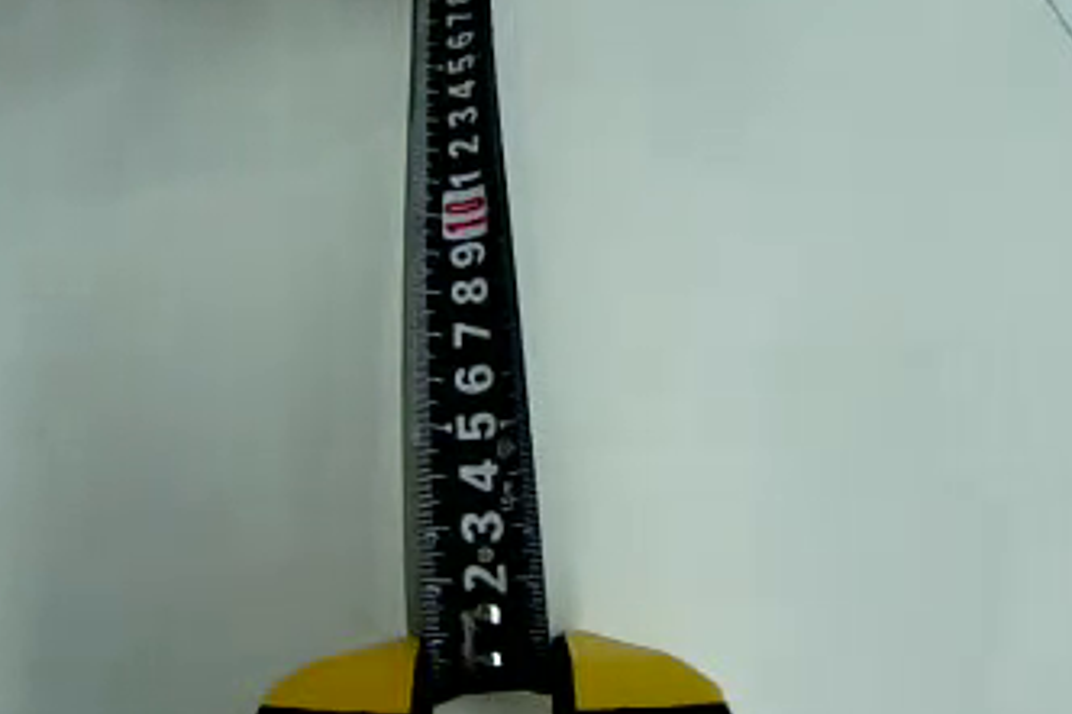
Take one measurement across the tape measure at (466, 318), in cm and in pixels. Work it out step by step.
True span ≈ 2.3 cm
Endpoints: (409, 324), (519, 314)
Apparent span = sqrt((519 - 409)^2 + (324 - 314)^2) = 110 px
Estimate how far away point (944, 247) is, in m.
0.174
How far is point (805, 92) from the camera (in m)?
0.194
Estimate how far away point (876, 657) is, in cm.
12.7
